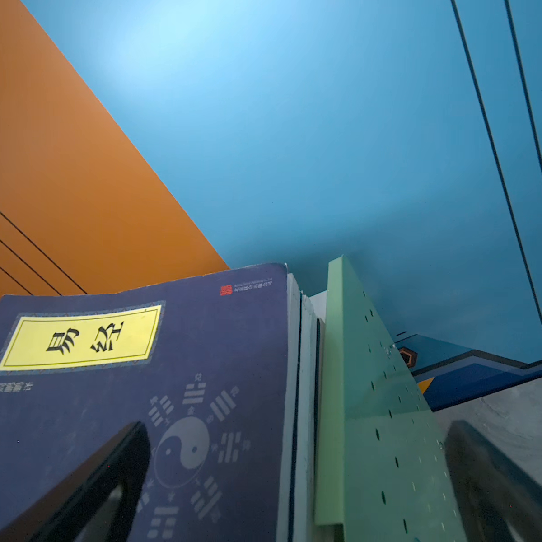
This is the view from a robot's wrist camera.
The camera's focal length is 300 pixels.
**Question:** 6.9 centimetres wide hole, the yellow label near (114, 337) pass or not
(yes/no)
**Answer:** Yes.

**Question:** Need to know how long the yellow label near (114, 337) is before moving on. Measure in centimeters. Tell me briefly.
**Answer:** Around 9.0 centimetres, longest side.

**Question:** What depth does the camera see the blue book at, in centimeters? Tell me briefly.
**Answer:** Its depth is about 16.9 centimetres.

